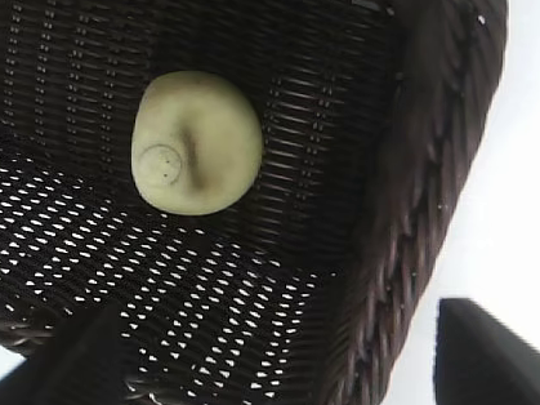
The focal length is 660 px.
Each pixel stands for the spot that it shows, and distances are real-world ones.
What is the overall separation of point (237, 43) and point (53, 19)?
0.094 metres

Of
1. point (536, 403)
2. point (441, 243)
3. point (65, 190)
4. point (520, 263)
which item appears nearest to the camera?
point (536, 403)

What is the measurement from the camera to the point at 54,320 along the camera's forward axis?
0.868ft

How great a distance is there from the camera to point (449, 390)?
11.5 centimetres

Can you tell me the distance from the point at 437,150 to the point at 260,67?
0.126 m

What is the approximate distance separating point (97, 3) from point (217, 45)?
62 millimetres

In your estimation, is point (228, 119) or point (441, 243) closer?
point (441, 243)

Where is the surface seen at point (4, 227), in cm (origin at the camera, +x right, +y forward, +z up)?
(-12.2, 30.4, -1.1)

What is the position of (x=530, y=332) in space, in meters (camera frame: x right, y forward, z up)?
(0.108, 0.278, -0.054)

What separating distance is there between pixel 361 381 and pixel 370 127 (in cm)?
11.1

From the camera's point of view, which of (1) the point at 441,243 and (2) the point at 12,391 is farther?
(1) the point at 441,243

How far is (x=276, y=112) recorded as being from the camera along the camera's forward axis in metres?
0.287

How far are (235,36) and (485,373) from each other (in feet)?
0.706

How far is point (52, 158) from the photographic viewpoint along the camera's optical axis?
1.094 feet

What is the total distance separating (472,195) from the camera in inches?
10.65

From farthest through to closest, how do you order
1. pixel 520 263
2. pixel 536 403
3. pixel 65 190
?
pixel 65 190 → pixel 520 263 → pixel 536 403

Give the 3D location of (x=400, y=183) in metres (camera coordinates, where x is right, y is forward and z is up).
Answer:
(0.037, 0.190, 0.005)

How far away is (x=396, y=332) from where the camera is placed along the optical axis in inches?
7.80

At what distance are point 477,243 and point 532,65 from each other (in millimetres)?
74

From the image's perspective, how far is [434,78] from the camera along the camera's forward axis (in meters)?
0.175

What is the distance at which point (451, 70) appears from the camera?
6.70 inches

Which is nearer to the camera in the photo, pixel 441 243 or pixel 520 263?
pixel 441 243

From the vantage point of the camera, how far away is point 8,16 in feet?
1.050
